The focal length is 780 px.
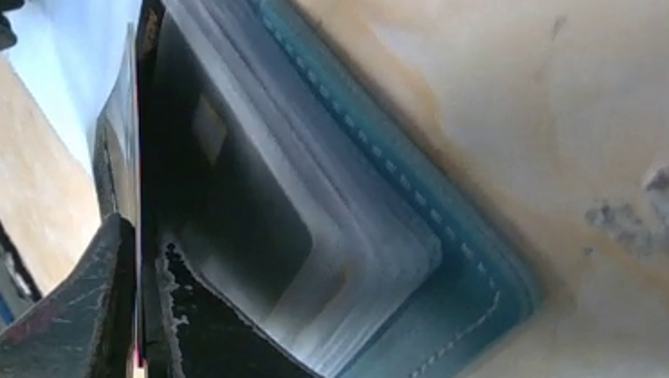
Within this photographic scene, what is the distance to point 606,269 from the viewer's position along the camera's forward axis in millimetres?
101

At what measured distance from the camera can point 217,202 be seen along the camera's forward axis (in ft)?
0.428

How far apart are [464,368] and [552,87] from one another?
0.148 ft

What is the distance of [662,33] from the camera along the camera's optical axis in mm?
83

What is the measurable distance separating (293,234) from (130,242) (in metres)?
0.026

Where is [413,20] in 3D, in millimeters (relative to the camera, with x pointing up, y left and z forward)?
(22, -10, 105)

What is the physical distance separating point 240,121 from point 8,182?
0.222m

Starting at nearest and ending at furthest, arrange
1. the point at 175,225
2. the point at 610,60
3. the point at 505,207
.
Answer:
the point at 610,60 < the point at 505,207 < the point at 175,225

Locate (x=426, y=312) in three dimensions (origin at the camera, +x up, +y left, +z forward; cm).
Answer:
(-1.7, -1.2, 11.6)

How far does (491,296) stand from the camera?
4.25 inches

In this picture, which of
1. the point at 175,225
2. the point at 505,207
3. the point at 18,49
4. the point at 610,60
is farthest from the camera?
the point at 18,49

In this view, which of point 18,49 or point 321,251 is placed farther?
point 18,49

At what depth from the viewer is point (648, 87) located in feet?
0.284

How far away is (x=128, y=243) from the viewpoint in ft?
0.390

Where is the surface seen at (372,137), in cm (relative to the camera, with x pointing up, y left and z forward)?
(0.7, -0.5, 11.2)

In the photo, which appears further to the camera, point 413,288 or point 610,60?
point 413,288

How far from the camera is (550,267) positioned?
0.351 ft

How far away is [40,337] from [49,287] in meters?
0.255

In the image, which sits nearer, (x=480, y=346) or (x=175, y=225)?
(x=480, y=346)

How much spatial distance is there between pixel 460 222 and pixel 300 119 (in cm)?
2.6

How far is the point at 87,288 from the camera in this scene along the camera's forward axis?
9.8 centimetres

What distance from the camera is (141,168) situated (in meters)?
0.147
